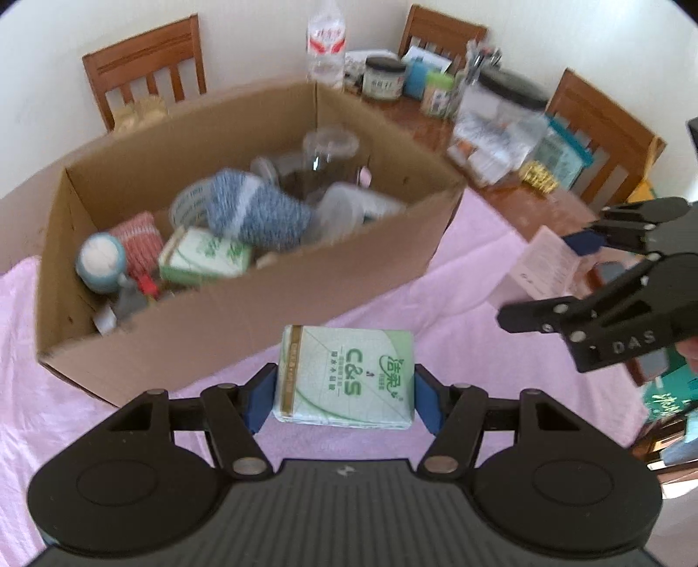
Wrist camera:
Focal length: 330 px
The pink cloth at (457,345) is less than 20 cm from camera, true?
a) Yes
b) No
b

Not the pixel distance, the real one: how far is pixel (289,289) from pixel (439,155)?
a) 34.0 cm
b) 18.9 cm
a

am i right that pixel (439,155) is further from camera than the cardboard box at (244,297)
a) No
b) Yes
b

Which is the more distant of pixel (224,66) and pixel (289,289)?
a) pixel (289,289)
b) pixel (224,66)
b

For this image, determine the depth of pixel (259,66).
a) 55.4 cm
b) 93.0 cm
b

